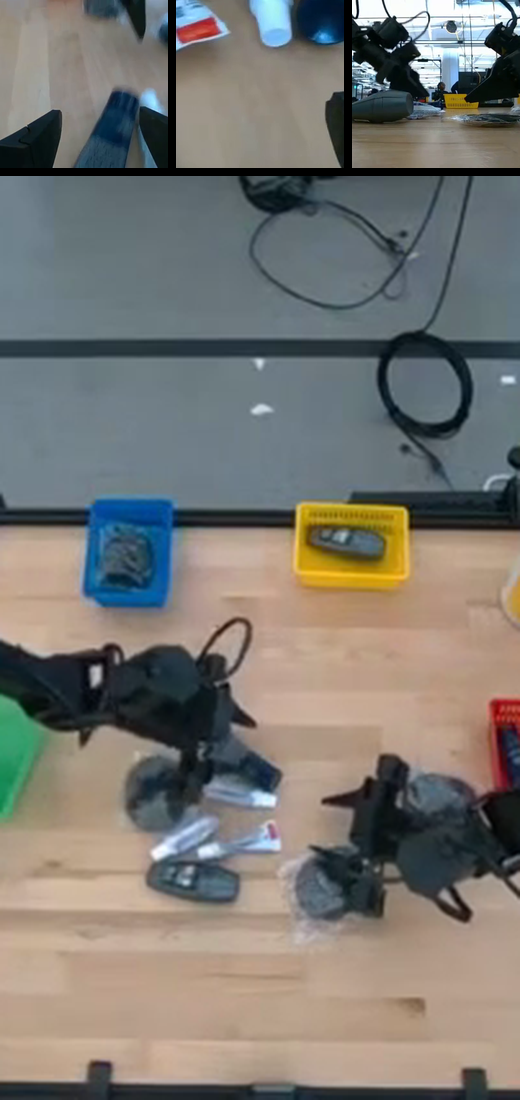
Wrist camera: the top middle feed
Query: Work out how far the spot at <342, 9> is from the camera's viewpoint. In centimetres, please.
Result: Roughly 16.6 centimetres
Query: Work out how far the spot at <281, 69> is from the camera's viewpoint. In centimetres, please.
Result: Roughly 16.6 centimetres
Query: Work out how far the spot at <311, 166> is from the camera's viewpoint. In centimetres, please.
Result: Roughly 14.1 centimetres
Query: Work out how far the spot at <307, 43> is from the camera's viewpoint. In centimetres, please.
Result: Roughly 17.9 centimetres
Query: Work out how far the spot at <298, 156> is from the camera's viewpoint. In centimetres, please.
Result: Roughly 14.3 centimetres
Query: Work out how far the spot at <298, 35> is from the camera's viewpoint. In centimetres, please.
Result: Roughly 18.1 centimetres
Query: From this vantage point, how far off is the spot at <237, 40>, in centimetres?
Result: Roughly 17.0 centimetres
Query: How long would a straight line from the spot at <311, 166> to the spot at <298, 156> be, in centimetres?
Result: Roughly 0.6 centimetres
